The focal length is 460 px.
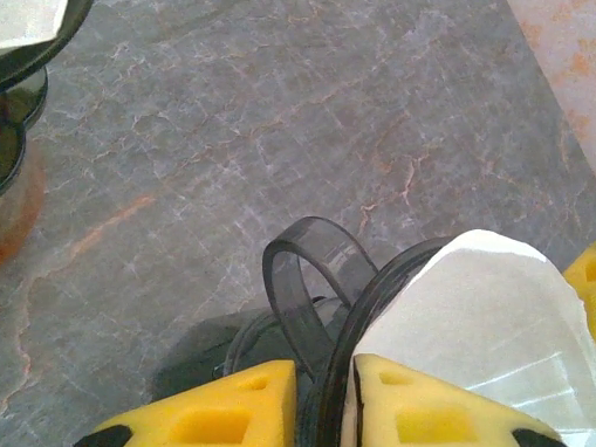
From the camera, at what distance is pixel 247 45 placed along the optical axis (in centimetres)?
33.1

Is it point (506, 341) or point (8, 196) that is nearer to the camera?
point (506, 341)

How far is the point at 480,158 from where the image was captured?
1.445ft

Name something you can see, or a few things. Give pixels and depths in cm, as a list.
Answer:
- dripper [384,275]: 11.0 cm

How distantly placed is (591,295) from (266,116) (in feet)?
0.750

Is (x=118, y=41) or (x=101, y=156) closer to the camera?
(x=101, y=156)

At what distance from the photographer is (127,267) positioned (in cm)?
24.5

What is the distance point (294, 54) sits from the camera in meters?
0.352

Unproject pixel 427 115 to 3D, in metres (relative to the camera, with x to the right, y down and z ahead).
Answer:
(0.120, -0.100, 0.416)

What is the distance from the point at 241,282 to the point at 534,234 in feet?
1.058

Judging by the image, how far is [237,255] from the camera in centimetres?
27.9

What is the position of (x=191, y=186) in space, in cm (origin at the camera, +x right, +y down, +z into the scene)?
(-6.3, -2.2, 27.7)

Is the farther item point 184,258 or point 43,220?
point 184,258

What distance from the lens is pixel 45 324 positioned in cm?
22.0

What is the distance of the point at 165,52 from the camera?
0.294 metres

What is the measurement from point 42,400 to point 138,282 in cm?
6.7

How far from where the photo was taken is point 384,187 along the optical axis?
1.180 feet

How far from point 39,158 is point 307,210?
16.1 cm
